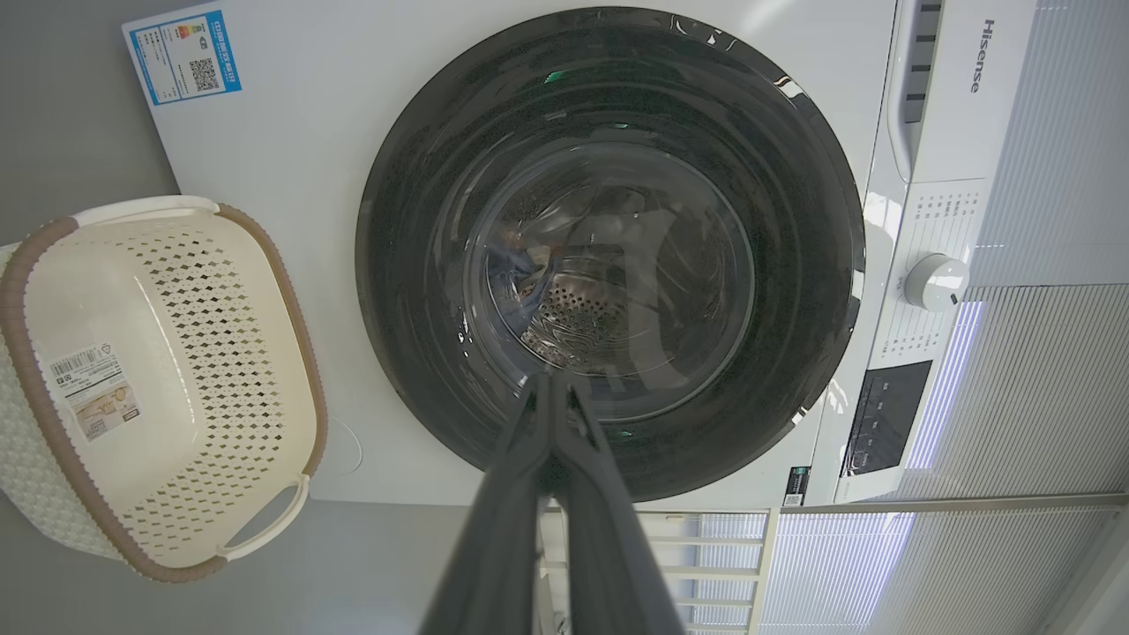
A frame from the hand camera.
**how far between the basket located at (162,402) and the white washing machine located at (480,151)
(A) 41.0 centimeters (B) 24.9 centimeters**
A

**3 centimeters: is the white dial located at (938,276) wider than that?
(A) No (B) Yes**
B

